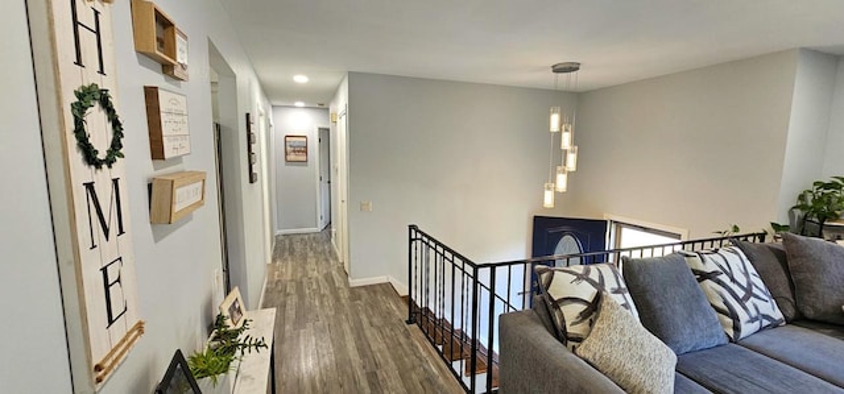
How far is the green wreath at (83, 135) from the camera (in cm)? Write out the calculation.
Edge pixels: (85, 85), (109, 168)
Physical span ~ 18.0 cm
Span in pixels = sqrt((109 - 85)**2 + (168 - 85)**2) = 86 px
Focal length ~ 350 px
Distance from the camera = focal length * physical span / span in pixels = 350 * 18.0 / 86 = 73.3 cm
